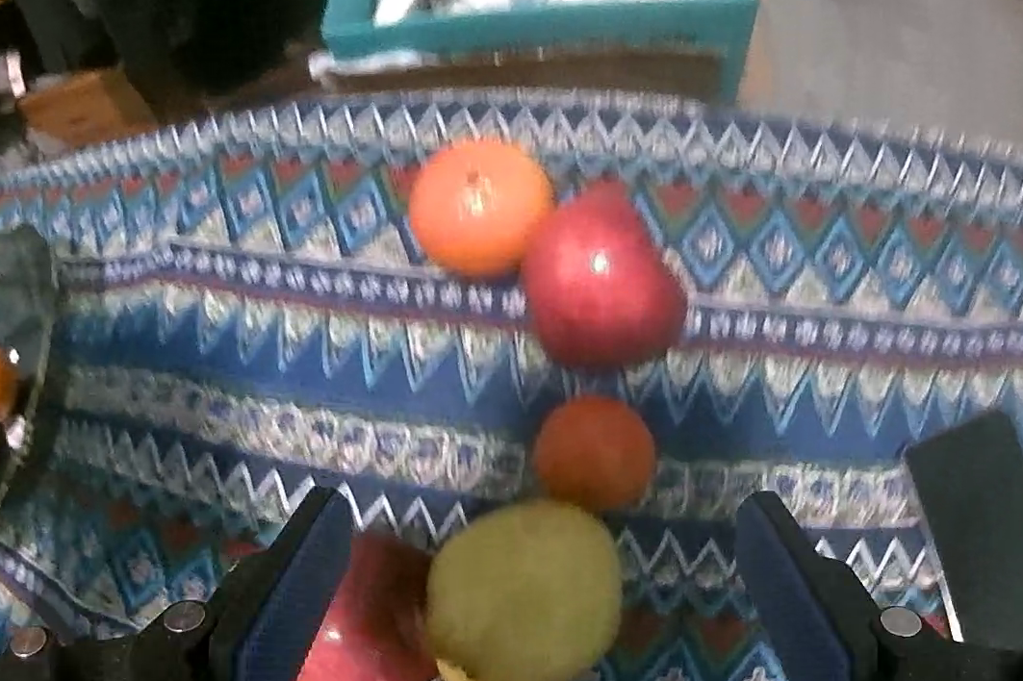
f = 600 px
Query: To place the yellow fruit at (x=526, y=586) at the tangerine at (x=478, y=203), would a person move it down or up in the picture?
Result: up
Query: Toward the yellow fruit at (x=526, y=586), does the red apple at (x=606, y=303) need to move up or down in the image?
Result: down
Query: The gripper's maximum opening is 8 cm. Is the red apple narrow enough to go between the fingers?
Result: yes
